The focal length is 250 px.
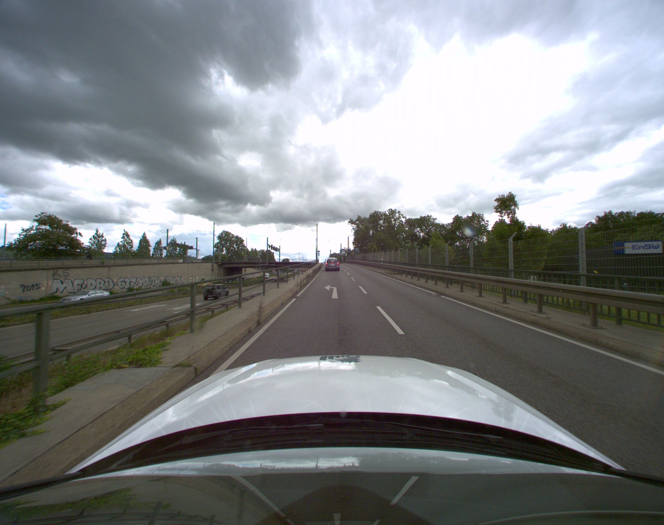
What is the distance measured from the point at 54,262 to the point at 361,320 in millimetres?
51398

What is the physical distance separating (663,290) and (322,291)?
401 inches

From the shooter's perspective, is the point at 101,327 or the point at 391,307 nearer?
the point at 391,307

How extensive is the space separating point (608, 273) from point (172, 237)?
86.1 meters

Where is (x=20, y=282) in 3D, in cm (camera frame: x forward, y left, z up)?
(2696, 3435, -226)

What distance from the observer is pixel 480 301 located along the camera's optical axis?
26.8ft

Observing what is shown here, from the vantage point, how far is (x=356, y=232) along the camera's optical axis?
69334mm

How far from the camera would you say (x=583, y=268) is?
623cm

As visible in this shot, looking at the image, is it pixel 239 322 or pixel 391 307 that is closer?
pixel 239 322

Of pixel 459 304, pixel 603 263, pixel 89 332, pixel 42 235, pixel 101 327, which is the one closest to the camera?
pixel 603 263

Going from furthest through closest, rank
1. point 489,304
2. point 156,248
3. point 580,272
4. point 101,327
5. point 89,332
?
point 156,248 > point 101,327 > point 89,332 > point 489,304 > point 580,272

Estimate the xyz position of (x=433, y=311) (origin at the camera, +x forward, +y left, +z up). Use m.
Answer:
(7.26, -2.83, -1.47)

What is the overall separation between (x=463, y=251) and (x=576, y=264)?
222 inches

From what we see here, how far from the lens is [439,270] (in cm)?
1422

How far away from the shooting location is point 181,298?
3053cm

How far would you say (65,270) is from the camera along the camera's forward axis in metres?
31.6

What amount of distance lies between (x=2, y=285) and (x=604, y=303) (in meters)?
44.6

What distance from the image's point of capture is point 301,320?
6.69 meters

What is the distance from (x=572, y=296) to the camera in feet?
17.7

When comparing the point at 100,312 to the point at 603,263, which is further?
the point at 100,312

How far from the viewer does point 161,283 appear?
49.9m

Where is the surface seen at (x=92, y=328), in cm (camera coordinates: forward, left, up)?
(1339, 1317, -359)

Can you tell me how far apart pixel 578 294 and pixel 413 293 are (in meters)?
6.19
